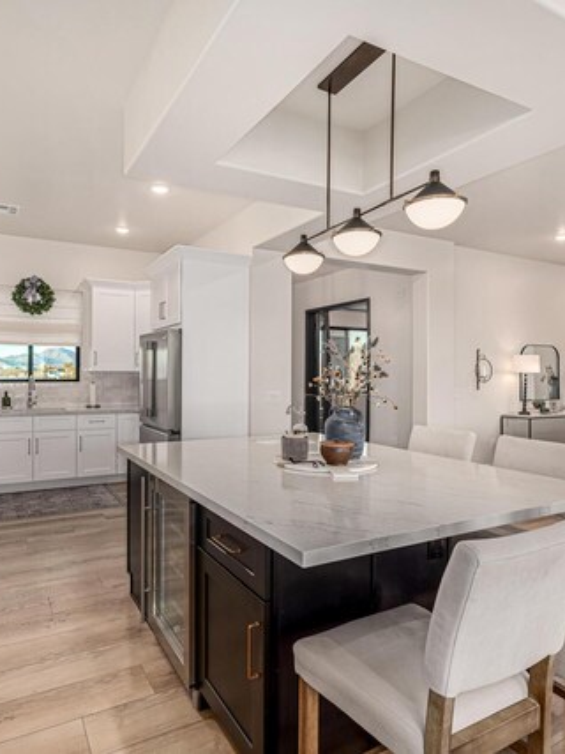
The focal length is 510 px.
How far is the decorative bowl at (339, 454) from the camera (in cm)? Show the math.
Endpoints: (319, 452), (354, 452)
Real size ~ 15.3 cm
Size in the image = 354 - 319 = 35 px
Depth = focal length * real size / size in the image = 510 * 15.3 / 35 = 222.9 cm
